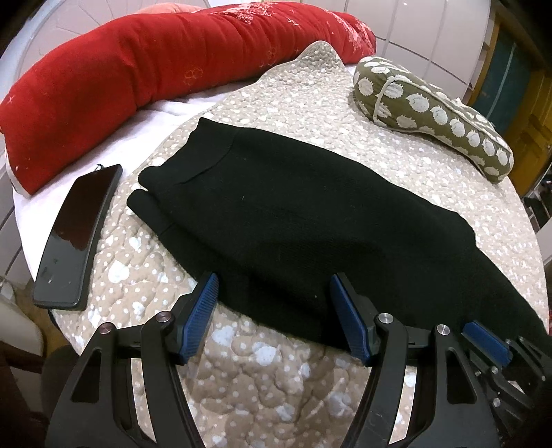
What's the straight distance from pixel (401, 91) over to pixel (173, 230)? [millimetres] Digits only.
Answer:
361
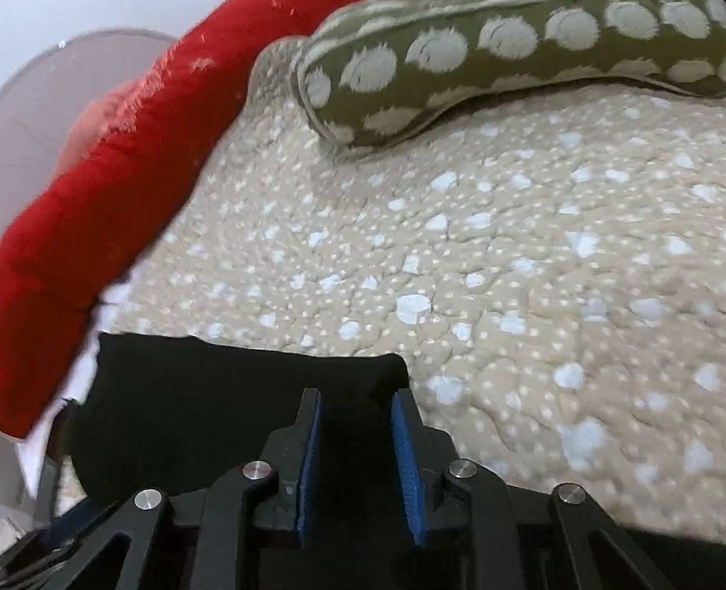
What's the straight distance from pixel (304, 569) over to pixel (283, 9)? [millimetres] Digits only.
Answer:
657
